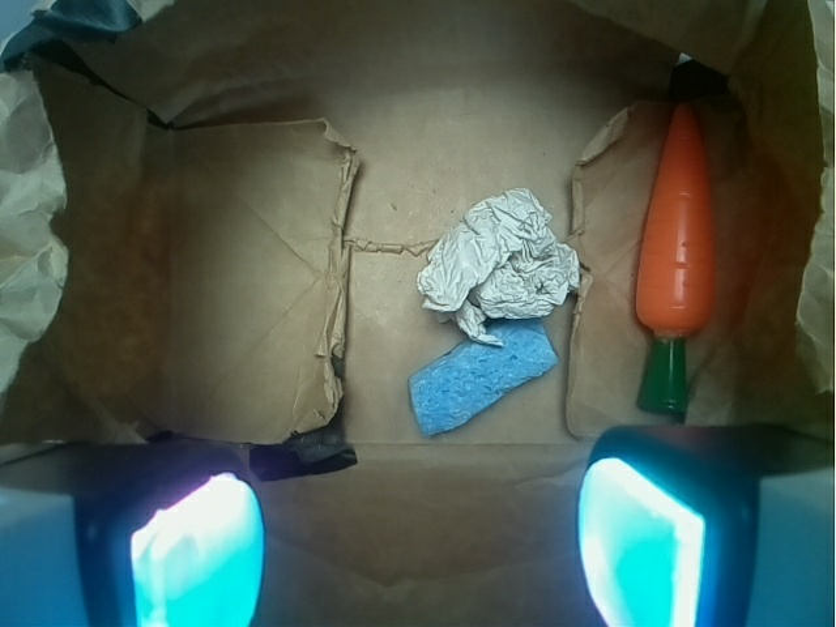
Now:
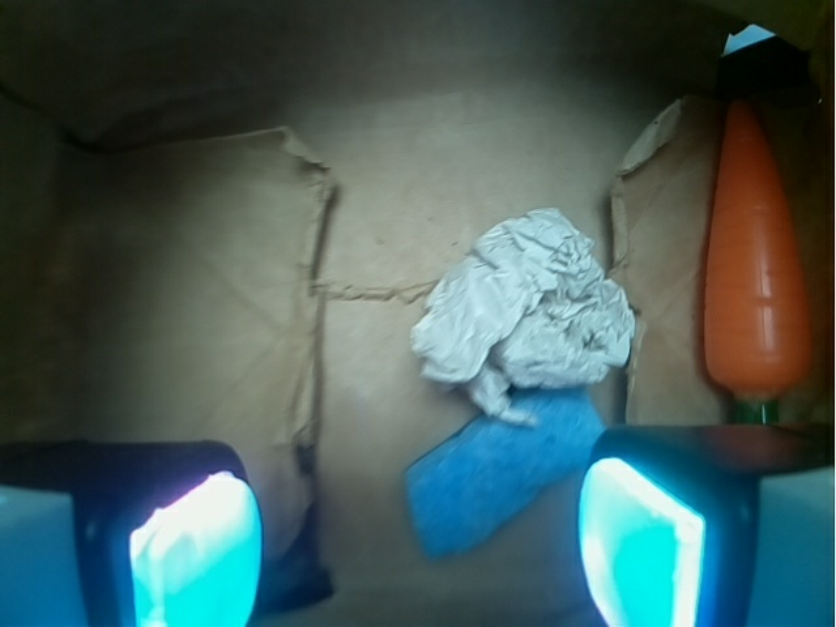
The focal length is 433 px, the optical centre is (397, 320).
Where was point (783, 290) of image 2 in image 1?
[693, 258]
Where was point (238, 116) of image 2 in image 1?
[284, 102]
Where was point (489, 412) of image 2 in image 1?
[469, 335]
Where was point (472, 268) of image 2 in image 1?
[462, 232]
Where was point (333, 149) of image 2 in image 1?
[359, 132]
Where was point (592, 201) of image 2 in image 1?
[561, 181]
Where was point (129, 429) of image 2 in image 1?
[204, 345]
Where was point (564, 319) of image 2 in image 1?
[528, 272]
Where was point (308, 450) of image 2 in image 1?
[340, 360]
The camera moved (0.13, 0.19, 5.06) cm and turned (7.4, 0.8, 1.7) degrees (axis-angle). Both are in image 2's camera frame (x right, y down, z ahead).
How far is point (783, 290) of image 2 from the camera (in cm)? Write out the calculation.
Match in image 1: (693, 258)
Lens distortion: too large to triangulate
Depth by eye ~ 11.7 cm
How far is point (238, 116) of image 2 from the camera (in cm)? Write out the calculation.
Match in image 1: (284, 102)
Lens distortion: small
With the camera's turn undone = (284, 102) rotated by (-7.4, -0.8, -1.7) degrees = (278, 171)
Parallax in y = 171 - 116 = 55 px
Pixels from centre = 171 - 320 = -149 px
Depth = (focal length * move down - pixels from centre * move ahead) / parallax = (433 * 0.19 - (-149) * 5.06) / 55 = (82.27 - (-753.94)) / 55 = 836.21 / 55 = 15.2 cm
